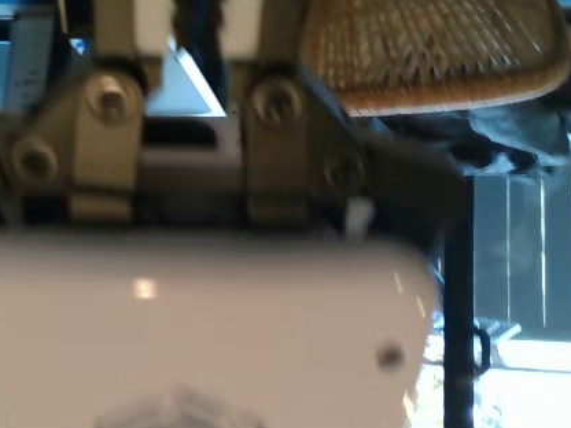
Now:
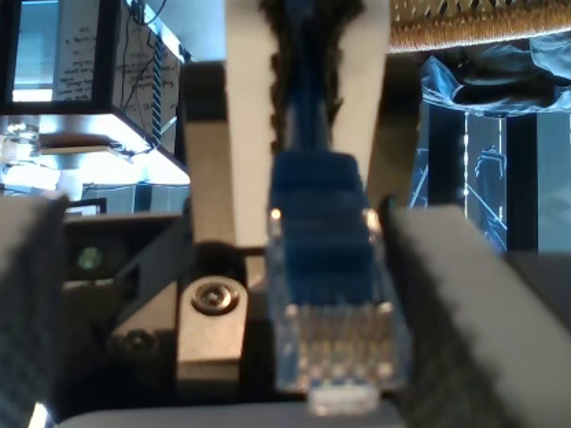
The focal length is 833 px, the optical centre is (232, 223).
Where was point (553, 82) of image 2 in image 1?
[490, 147]
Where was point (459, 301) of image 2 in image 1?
moved
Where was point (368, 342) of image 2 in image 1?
moved
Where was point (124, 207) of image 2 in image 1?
hidden
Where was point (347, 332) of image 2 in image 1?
moved
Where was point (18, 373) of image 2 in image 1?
on the gripper
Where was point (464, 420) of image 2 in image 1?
on the gripper
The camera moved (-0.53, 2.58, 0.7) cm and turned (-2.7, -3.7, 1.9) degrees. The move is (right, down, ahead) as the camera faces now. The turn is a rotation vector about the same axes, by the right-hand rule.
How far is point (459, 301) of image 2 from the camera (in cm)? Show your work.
Match in image 1: it moved, so can't triangulate
Depth by eye ≈ 7.8 cm
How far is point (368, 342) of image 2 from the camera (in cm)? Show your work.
Match in image 1: it moved, so can't triangulate
Depth by eye ≈ 8.4 cm
